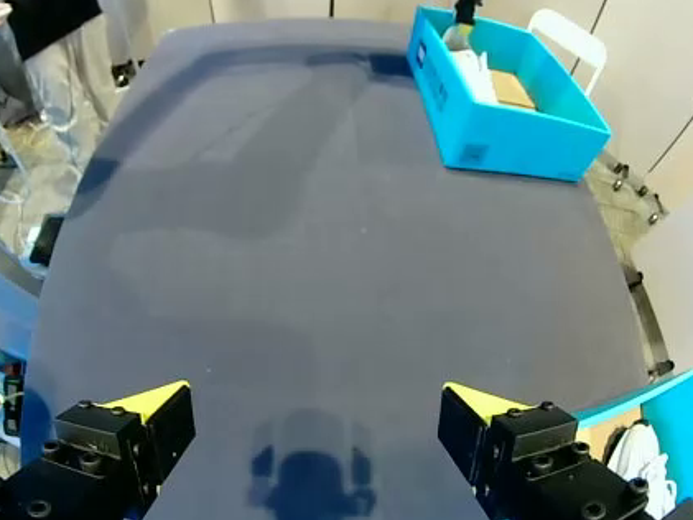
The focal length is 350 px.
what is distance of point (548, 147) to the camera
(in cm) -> 49.1 cm
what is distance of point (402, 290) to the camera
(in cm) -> 43.7 cm
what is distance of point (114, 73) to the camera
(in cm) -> 176.2 cm
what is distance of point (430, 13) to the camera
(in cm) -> 59.9 cm
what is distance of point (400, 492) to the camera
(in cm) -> 32.2 cm
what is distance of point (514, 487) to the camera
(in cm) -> 6.4 cm
